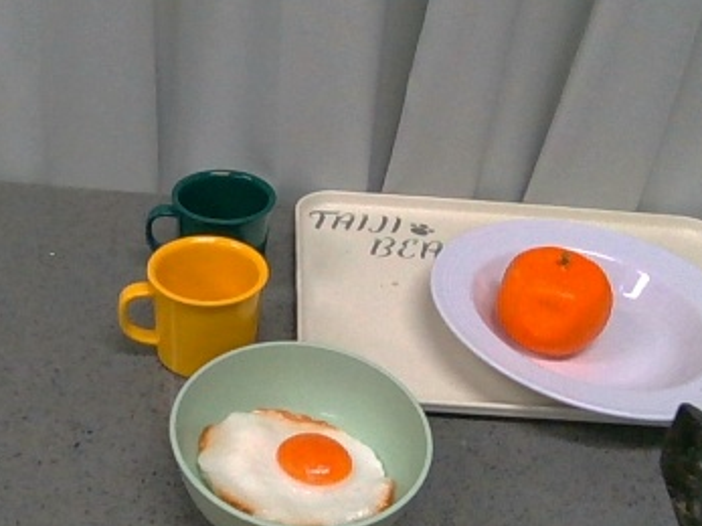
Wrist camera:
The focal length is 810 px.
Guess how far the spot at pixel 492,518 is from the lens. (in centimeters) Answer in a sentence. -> Seen from the camera, the spot at pixel 492,518 lies at a depth of 46 centimeters.
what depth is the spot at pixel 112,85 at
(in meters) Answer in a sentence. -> The depth of the spot at pixel 112,85 is 0.67 meters.
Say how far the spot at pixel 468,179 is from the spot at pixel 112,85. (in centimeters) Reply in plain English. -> Straight-line distance, the spot at pixel 468,179 to the spot at pixel 112,85: 32 centimeters.
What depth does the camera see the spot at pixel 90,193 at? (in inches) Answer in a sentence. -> The camera sees the spot at pixel 90,193 at a depth of 28 inches.
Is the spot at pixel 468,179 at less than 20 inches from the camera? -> nope
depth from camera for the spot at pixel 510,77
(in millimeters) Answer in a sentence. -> Seen from the camera, the spot at pixel 510,77 lies at a depth of 696 millimeters.
